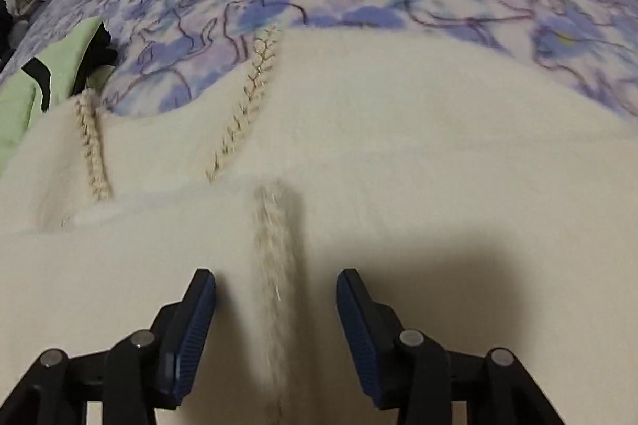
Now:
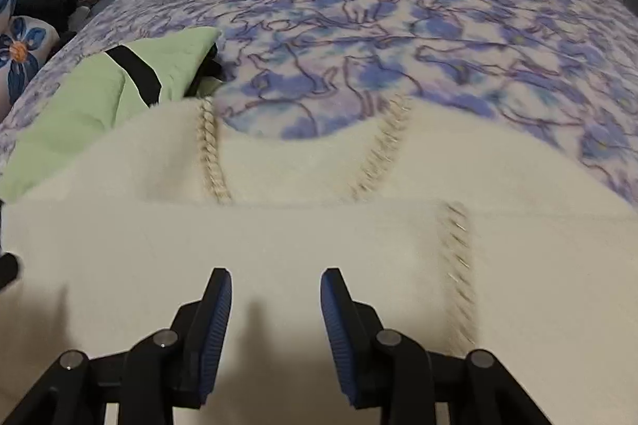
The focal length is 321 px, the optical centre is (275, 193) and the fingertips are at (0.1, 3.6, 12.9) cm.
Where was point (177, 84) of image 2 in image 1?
[62, 86]
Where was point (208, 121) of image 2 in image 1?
[86, 116]
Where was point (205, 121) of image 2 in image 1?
[83, 116]
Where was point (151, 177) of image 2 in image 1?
[43, 187]
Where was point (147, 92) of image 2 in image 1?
[45, 100]
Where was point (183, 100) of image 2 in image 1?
[68, 100]
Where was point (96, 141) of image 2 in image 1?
[9, 161]
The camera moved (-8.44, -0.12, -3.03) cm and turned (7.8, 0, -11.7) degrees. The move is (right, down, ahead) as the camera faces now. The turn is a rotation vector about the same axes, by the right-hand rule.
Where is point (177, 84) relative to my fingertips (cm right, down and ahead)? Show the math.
Same point in image 1: (62, 86)
Lens distortion: too large to triangulate
Depth ~ 28.5 cm
Right of the camera ~ -9.5 cm
Down from the camera ~ -10.5 cm
Offset = (right, down, depth) - fingertips = (-9.5, -10.5, 28.5) - (0.1, 3.6, 12.9) = (-9.6, -14.1, 15.6) cm
Between the fingers? no
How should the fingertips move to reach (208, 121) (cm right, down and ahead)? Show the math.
Same point in image 1: (86, 116)
Lens distortion: too large to triangulate
Depth ~ 26.7 cm
Right of the camera ~ -5.8 cm
Down from the camera ~ -6.2 cm
Offset = (right, down, depth) - fingertips = (-5.8, -6.2, 26.7) - (0.1, 3.6, 12.9) = (-5.9, -9.8, 13.8) cm
Between the fingers? no
